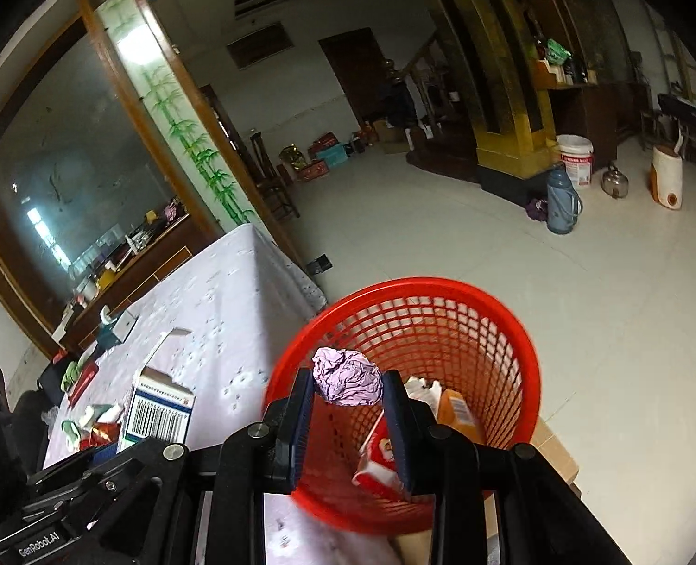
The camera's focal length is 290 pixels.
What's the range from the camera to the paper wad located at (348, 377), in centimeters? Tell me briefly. The paper wad located at (348, 377) lies at roughly 10.9 centimeters from the camera.
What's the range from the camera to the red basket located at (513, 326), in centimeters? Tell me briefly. The red basket located at (513, 326) lies at roughly 17.6 centimeters from the camera.
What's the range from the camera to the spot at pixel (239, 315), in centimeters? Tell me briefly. The spot at pixel (239, 315) lies at roughly 39.0 centimeters from the camera.
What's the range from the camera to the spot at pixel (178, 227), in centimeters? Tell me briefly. The spot at pixel (178, 227) lies at roughly 106.7 centimeters from the camera.
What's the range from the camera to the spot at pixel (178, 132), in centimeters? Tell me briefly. The spot at pixel (178, 132) lies at roughly 99.5 centimeters from the camera.
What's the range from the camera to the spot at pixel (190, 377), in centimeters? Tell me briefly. The spot at pixel (190, 377) lies at roughly 33.2 centimeters from the camera.
